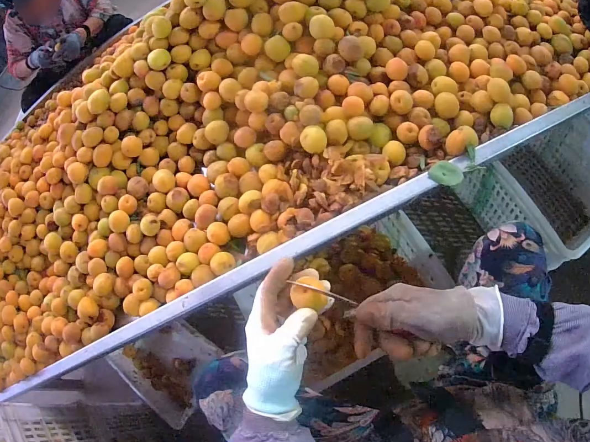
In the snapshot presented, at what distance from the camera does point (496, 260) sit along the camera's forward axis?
0.38 metres

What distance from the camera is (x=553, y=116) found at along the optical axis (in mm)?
429

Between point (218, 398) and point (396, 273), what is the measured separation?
1.567 feet

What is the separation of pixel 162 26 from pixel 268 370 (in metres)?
0.64

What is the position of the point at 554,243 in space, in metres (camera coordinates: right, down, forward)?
(0.524, 0.031, 0.537)

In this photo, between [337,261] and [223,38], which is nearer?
[223,38]

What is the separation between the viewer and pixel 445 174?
44.0cm

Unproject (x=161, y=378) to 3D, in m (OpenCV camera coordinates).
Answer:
(-0.402, 0.464, 0.877)

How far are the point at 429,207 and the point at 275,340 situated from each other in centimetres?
71.9

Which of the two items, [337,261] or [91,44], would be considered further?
[91,44]

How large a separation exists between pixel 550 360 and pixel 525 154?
0.84m

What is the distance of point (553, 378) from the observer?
249mm

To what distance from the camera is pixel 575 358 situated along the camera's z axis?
226mm

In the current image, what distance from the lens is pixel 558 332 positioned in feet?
0.80

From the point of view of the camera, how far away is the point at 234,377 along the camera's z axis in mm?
401

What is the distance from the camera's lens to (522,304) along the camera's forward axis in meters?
0.28

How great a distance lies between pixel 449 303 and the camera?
11.38 inches

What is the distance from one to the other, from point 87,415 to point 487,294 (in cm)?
89.2

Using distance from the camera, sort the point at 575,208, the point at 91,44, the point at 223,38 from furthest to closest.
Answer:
the point at 91,44 > the point at 575,208 > the point at 223,38

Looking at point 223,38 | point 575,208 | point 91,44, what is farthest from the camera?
point 91,44

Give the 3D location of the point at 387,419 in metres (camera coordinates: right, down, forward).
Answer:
(0.123, 0.256, 0.375)

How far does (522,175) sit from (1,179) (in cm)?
145.1
